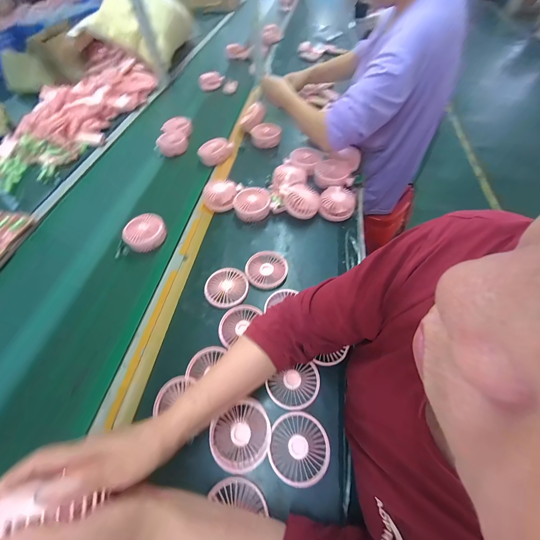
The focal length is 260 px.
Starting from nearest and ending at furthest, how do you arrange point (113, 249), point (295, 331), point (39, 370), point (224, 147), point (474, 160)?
1. point (295, 331)
2. point (39, 370)
3. point (113, 249)
4. point (224, 147)
5. point (474, 160)

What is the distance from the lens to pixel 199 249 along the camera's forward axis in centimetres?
58.3

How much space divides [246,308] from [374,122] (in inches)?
20.41

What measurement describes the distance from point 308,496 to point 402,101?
2.555 feet

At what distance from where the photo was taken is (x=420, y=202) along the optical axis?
176.7 cm

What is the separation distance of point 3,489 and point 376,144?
93.8 cm

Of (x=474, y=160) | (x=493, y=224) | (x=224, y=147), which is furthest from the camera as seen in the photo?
(x=474, y=160)

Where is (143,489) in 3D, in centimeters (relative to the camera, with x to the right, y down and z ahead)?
(-12.7, 21.9, 25.9)

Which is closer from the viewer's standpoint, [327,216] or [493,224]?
[493,224]

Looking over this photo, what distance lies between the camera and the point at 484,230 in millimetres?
202

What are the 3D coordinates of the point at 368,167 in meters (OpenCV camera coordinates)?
(0.310, -0.323, 0.818)

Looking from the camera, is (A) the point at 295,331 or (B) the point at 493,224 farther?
(A) the point at 295,331

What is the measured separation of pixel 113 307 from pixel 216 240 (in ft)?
1.019

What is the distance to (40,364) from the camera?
52.3cm

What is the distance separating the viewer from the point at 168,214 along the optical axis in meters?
0.736

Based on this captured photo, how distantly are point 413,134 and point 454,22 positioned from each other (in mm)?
229

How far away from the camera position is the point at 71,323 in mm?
578

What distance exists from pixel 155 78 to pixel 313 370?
1.369 metres

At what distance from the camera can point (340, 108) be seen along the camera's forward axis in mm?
593

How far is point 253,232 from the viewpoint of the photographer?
2.059ft

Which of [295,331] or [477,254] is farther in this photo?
[295,331]

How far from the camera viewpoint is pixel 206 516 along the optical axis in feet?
0.872

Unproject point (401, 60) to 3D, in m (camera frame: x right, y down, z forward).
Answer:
(0.277, -0.442, 0.546)
